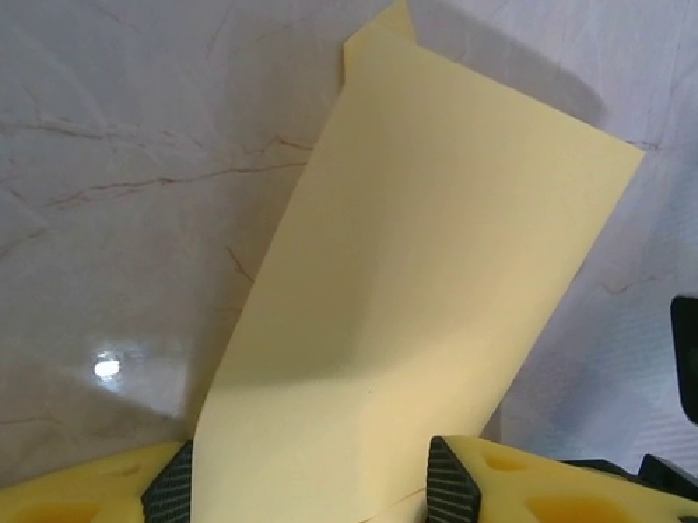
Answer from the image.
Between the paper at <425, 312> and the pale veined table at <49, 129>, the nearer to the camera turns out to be the pale veined table.
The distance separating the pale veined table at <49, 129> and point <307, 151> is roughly four centimetres.
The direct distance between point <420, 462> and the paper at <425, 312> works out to five centimetres.
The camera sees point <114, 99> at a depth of six centimetres.
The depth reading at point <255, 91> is seven centimetres.
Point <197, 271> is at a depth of eight centimetres.
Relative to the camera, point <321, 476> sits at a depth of twelve centimetres.
